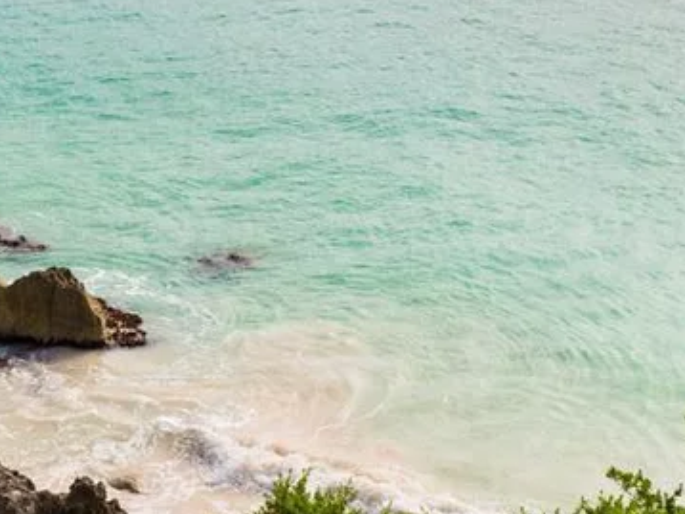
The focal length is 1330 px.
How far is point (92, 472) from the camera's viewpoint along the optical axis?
1721 centimetres

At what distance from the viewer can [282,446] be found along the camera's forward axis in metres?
18.5

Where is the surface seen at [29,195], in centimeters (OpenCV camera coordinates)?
(-700, -138, 2937)

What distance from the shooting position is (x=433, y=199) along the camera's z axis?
3203cm

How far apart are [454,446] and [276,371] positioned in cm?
320

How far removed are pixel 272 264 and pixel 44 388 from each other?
813 cm

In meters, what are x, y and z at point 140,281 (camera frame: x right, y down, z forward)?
(-3.74, 0.46, 24.47)

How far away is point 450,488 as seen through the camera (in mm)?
18677

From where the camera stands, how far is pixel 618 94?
4134cm

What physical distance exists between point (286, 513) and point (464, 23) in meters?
40.5

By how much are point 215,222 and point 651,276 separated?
914 cm

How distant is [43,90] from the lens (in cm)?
3860

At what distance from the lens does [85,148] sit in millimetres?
33533

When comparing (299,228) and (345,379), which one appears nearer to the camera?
(345,379)

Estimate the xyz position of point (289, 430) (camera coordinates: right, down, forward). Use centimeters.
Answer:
(-76, 252, 1919)

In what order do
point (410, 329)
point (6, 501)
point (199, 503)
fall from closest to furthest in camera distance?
point (6, 501)
point (199, 503)
point (410, 329)

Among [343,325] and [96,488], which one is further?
[343,325]

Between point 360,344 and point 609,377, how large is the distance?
168 inches

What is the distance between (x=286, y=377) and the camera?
21.2 m

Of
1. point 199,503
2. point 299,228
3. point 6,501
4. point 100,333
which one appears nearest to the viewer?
point 6,501

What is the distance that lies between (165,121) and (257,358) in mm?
16472

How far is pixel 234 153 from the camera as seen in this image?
34.0m
